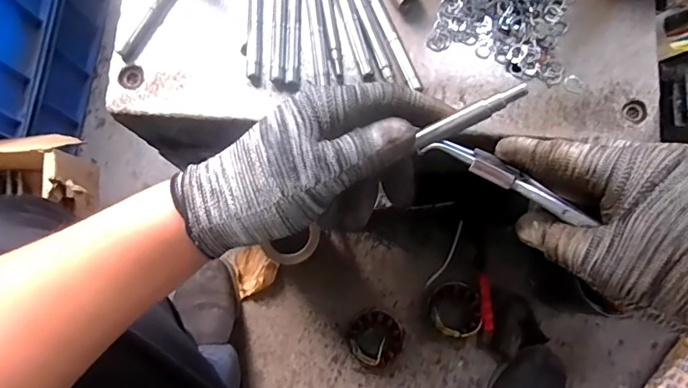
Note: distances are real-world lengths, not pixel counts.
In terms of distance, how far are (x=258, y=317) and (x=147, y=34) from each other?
0.513 m

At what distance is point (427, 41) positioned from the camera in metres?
0.412

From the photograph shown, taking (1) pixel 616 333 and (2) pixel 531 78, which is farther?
(1) pixel 616 333

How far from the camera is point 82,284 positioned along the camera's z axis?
273 mm

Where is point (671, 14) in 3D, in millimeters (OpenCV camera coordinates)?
(328, -179, 485)

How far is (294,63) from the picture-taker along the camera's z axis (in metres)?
0.403

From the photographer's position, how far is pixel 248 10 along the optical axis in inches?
16.38

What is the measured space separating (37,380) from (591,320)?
78.1 cm

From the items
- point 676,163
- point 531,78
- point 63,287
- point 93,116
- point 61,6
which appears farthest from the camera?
point 93,116

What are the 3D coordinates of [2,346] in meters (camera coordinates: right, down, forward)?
(-0.188, 0.084, 0.268)

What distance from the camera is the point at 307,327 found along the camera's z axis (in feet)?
2.611

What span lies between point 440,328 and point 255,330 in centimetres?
29.9

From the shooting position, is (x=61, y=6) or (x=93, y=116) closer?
(x=61, y=6)

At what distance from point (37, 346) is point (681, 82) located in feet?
1.970

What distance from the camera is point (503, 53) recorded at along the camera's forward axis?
40.9cm

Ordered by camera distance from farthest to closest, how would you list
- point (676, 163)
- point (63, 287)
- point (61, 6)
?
point (61, 6)
point (63, 287)
point (676, 163)

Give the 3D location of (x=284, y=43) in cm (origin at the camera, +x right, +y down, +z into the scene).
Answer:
(-5.0, -12.5, 40.4)

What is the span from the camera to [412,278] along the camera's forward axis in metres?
0.810

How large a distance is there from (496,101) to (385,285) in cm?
57.6

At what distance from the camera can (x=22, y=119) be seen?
70.2 centimetres

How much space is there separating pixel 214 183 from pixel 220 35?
0.638 feet

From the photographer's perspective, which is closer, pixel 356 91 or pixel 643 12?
pixel 356 91

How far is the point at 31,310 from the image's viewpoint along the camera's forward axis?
0.267m
